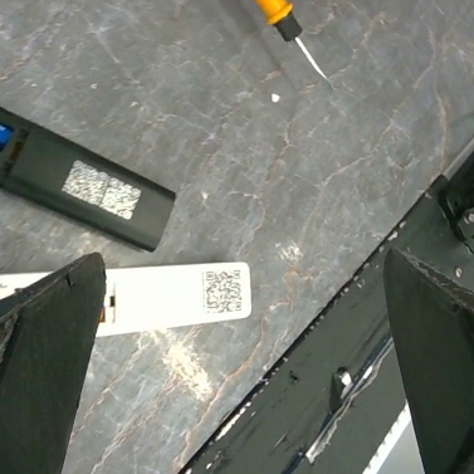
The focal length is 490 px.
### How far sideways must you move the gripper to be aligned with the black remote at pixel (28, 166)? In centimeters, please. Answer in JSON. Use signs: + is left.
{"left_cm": 11}

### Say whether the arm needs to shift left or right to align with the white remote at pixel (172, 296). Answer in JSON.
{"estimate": "left"}

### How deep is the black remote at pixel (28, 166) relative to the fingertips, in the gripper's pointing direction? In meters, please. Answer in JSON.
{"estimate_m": 0.10}

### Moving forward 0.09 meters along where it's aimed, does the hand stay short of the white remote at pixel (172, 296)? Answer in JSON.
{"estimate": false}

